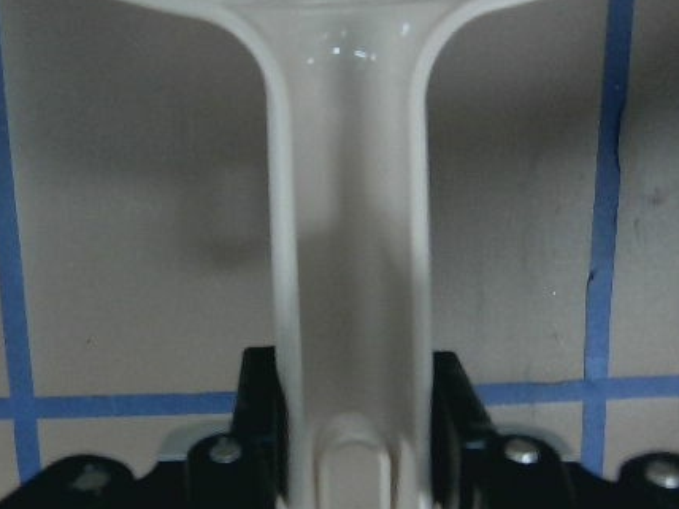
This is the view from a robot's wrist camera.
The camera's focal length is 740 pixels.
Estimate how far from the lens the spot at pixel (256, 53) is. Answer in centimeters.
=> 14
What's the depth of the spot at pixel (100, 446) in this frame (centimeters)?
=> 31
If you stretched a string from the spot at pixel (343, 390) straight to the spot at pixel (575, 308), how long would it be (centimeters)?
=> 19
